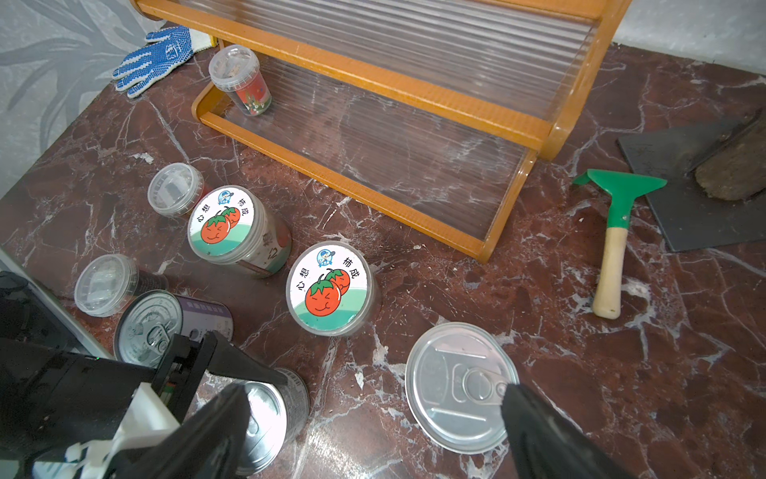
With depth held fixed, what translation aligns the gripper with the green scraper near (626, 187), in centimeters? Round it. Right by 27 cm, then up by 1 cm.
How far apart are the jaw tips and the short labelled tin near (333, 291), in centimeters? Round it. About 16 cm.
In order to align with the lid near (461, 370), should the arm translate left or right? Right.
if the hand moves 20 cm straight ahead, does it still fall short of the lid near (461, 370)
(Y/N) N.
What forward distance along the gripper's pointing direction separates the fingertips from the green scraper near (626, 187), in centimeters? Round it. About 22 cm.
